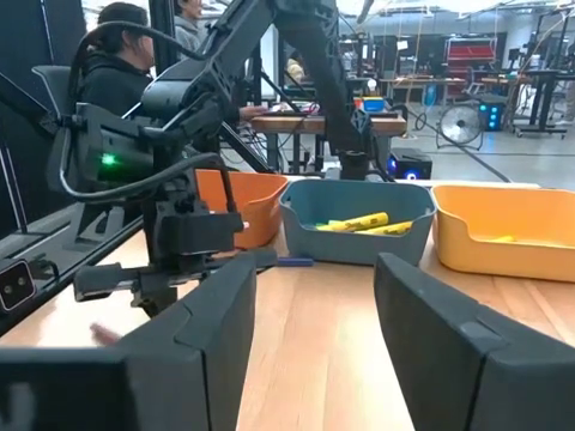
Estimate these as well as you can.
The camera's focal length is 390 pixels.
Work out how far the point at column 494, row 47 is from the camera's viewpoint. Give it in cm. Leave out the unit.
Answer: 373.2
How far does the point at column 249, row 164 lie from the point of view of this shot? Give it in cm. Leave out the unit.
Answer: 87.6
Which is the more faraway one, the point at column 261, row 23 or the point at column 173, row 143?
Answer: point at column 261, row 23
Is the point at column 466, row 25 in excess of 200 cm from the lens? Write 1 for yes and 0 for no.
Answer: 1
